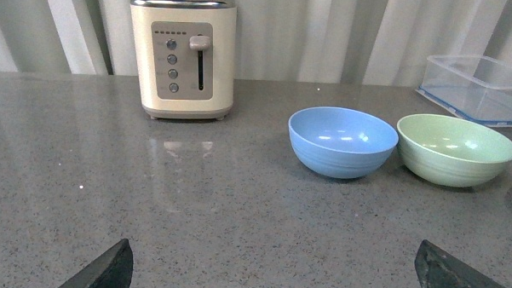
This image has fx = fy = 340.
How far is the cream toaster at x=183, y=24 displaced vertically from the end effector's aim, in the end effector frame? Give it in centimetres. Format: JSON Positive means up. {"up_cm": 2.3}
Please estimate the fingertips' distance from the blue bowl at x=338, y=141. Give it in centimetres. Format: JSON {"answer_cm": 41.6}
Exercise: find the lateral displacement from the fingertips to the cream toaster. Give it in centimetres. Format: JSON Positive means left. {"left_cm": 8.5}
